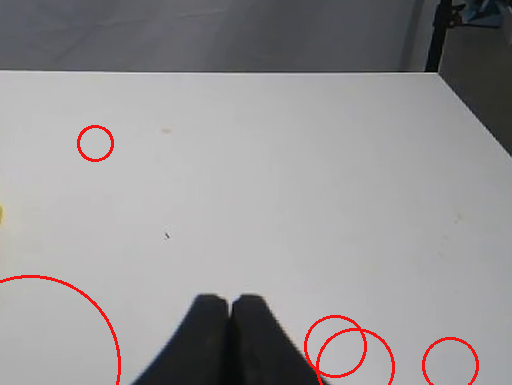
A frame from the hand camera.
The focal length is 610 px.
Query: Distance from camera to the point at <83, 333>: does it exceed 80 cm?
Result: No.
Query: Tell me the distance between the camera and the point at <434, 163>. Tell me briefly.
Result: Estimated at 53.1 cm.
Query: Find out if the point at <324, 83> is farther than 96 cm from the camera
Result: No.
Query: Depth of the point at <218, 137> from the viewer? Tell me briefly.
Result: Depth: 54.5 cm.
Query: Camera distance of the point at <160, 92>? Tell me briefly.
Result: Close to 61.7 cm.
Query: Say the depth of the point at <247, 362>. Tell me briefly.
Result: About 9.0 cm from the camera.
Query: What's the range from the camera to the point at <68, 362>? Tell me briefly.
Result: Around 32.4 cm.
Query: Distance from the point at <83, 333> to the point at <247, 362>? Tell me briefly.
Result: Looks like 27.5 cm.
